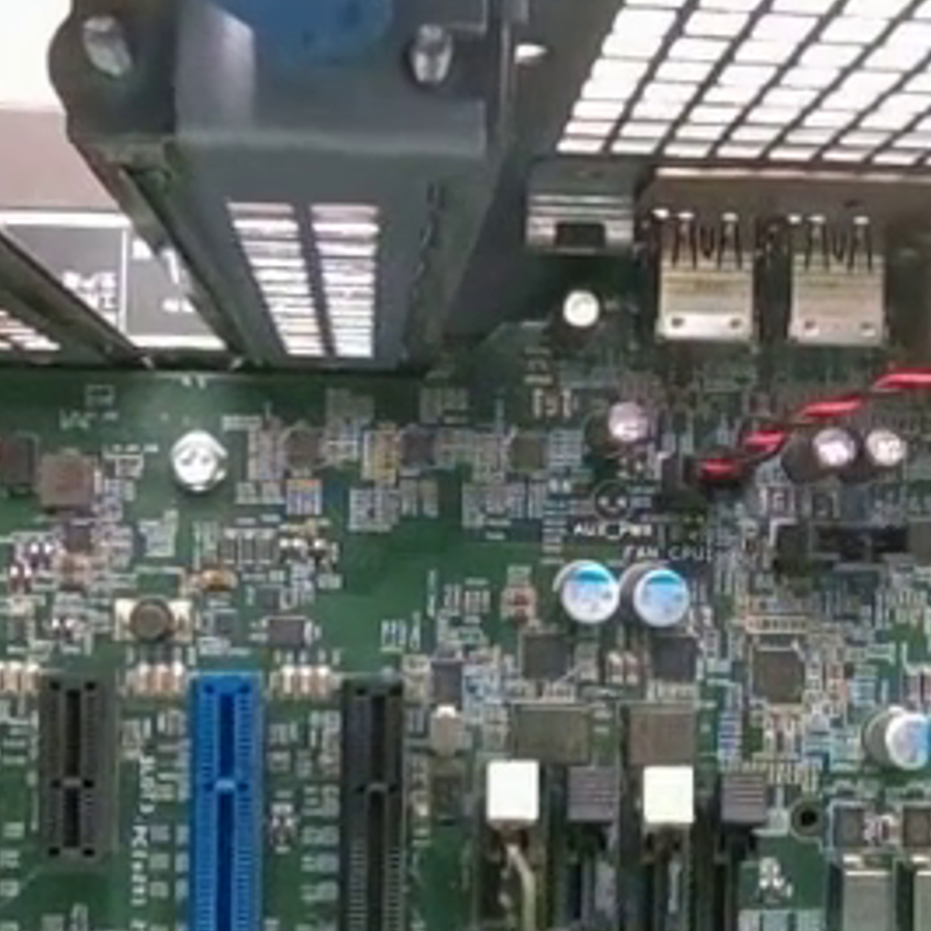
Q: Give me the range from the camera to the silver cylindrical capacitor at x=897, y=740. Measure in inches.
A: 7.6
